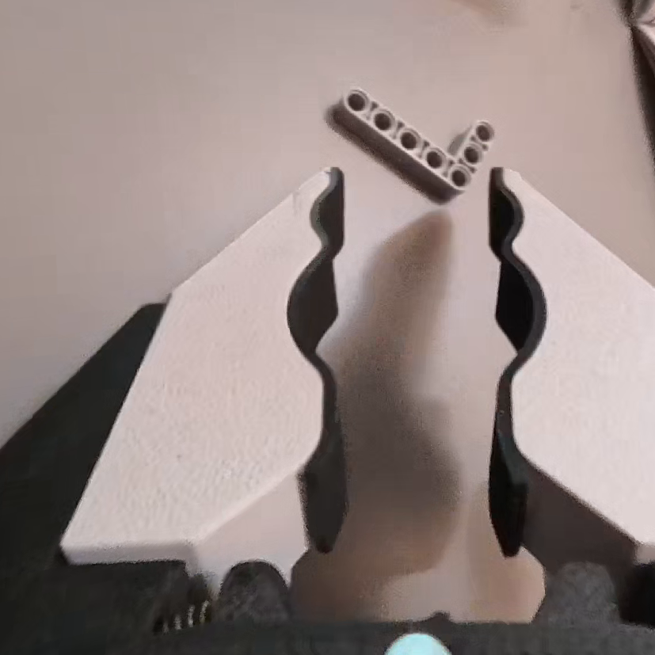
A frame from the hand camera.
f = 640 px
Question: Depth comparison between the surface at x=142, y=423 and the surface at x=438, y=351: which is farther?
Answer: surface at x=438, y=351

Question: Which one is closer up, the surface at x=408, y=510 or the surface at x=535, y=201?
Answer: surface at x=535, y=201

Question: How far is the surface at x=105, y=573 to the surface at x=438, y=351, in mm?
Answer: 102

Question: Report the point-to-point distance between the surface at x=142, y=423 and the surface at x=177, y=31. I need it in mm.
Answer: 106

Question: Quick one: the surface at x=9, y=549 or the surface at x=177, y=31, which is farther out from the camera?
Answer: surface at x=177, y=31

